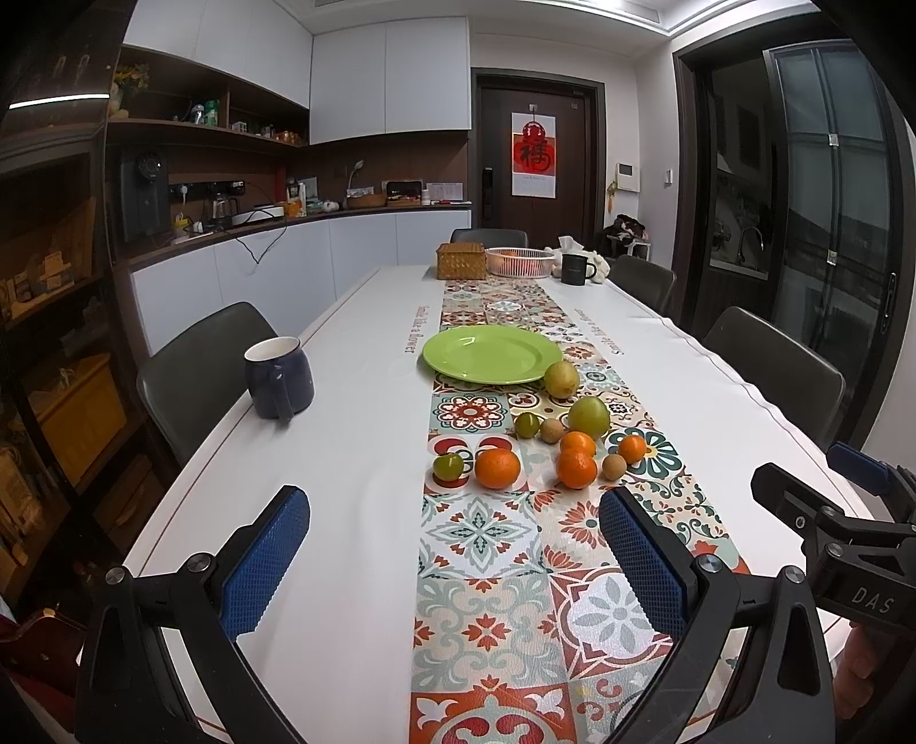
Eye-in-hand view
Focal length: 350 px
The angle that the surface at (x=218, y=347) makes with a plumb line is 35 deg.
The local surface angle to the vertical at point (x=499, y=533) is 90 deg.
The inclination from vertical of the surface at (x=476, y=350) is 85 deg.
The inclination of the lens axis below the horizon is 27 deg.
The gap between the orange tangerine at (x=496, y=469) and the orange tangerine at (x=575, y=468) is 4 centimeters.
